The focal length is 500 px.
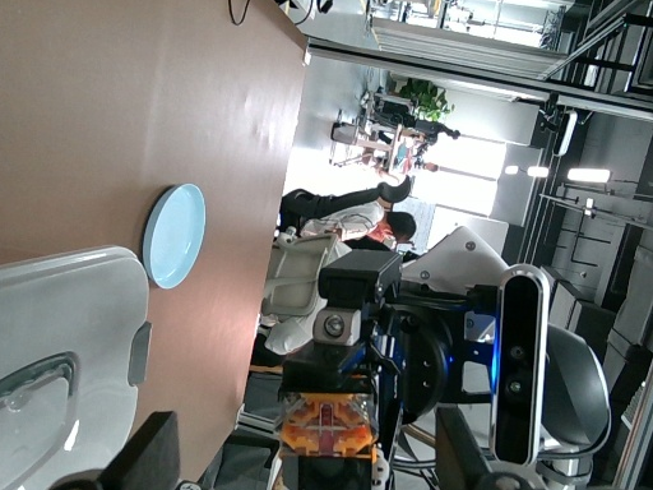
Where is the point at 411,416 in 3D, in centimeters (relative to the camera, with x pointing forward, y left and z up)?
(35.6, -6.1, -12.4)

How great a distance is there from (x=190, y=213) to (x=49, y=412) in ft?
1.74

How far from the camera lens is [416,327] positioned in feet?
1.16

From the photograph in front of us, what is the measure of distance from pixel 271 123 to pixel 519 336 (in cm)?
104.1

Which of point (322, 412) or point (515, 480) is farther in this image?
point (322, 412)

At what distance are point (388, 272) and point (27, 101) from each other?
0.41 meters

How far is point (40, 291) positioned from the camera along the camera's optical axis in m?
0.36

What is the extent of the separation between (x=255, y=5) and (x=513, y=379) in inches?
36.34

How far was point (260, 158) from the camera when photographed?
125.0cm

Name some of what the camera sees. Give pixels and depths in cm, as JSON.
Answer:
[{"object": "box", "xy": [31, 323], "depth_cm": 36.2}, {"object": "switch", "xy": [330, 425], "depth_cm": 28.3}]

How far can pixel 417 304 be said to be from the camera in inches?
14.13

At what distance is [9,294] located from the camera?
336mm

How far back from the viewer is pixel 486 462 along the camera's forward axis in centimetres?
12.0

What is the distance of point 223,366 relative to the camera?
52.82 inches

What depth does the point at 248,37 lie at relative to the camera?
993 millimetres

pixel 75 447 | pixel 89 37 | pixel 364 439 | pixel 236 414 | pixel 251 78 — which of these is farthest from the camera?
pixel 236 414

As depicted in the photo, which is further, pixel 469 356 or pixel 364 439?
pixel 469 356

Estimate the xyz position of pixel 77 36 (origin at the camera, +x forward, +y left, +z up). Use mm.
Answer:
(544, 274, 229)
